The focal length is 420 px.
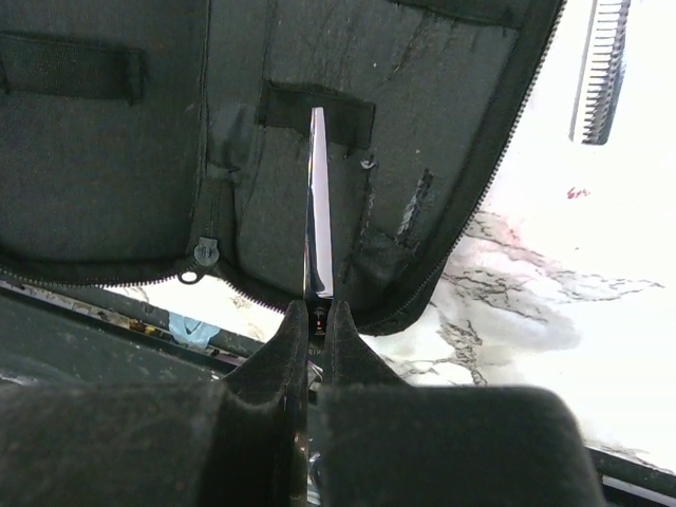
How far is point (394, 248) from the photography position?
0.529ft

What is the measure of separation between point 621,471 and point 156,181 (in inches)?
9.34

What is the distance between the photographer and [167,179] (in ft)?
0.551

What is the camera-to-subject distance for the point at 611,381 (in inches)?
6.63

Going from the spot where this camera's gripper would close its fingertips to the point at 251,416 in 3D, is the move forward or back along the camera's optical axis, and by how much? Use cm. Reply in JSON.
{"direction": "back", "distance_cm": 10.7}

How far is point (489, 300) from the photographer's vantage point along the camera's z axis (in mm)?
169

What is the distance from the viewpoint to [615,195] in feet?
0.466

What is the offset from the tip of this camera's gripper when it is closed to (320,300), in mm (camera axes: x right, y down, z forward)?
(-1, -5, -9)

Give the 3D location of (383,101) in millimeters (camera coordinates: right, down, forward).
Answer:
(15, -53, 142)

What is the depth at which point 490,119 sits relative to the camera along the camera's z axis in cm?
13.5

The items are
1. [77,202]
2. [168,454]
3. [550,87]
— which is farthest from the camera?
[77,202]

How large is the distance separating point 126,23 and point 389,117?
9.8 cm

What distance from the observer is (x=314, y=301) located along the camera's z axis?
5.50 inches

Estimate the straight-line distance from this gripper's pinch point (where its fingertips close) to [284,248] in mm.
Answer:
39

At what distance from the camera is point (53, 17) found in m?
0.137

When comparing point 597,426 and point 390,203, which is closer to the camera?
point 390,203

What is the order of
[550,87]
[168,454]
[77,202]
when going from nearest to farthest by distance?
[168,454]
[550,87]
[77,202]

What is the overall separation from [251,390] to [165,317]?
19.1 centimetres

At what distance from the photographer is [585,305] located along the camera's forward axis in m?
0.159

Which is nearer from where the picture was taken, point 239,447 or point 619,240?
point 239,447

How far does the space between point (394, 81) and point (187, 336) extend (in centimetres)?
18.3

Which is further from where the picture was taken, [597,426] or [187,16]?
[597,426]

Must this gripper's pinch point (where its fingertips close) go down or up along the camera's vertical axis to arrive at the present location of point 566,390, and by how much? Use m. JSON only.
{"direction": "down", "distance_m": 0.038}

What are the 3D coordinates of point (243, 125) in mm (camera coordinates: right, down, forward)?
(-38, -51, 160)

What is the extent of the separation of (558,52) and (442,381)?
0.453 ft

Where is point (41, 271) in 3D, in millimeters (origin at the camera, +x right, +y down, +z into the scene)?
(-120, 7, 165)

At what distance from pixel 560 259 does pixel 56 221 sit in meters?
0.195
